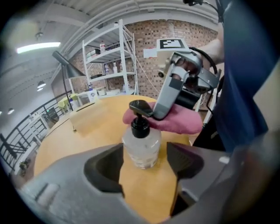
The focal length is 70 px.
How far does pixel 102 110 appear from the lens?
0.38 m

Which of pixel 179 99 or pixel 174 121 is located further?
pixel 179 99

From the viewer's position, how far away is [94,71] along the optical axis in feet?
5.20

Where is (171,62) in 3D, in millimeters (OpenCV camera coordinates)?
(54, -90, 100)

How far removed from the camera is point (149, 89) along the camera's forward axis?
159.5cm

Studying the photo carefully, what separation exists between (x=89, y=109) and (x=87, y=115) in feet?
0.12

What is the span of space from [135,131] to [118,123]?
258mm

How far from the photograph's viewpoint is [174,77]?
10.2 centimetres

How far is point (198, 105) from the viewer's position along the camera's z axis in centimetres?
138.8

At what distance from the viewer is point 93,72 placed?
160.2 centimetres

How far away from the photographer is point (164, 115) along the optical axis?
0.352ft

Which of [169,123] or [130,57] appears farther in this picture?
[130,57]

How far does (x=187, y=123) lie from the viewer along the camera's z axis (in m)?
0.09

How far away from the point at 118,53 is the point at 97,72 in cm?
108.2

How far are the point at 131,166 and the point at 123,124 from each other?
0.19 meters

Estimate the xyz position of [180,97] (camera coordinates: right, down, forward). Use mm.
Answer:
(94, -33, 150)

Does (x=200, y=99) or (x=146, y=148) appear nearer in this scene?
(x=146, y=148)
